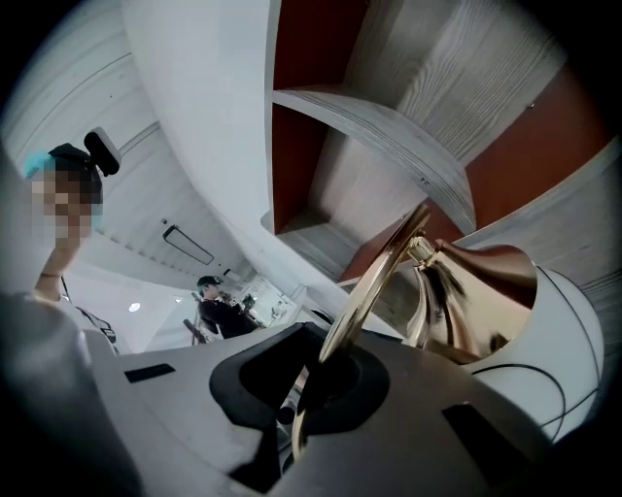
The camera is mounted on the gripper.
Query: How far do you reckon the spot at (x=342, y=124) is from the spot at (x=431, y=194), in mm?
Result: 87 millimeters
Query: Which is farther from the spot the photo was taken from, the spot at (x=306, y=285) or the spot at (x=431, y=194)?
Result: The spot at (x=306, y=285)
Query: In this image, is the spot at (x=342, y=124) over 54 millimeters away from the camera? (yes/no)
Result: Yes
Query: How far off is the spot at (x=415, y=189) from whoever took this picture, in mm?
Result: 210 millimeters
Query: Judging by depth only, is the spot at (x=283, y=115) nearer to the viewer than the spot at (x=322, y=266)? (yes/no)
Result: Yes
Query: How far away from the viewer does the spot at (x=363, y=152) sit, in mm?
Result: 222 millimeters
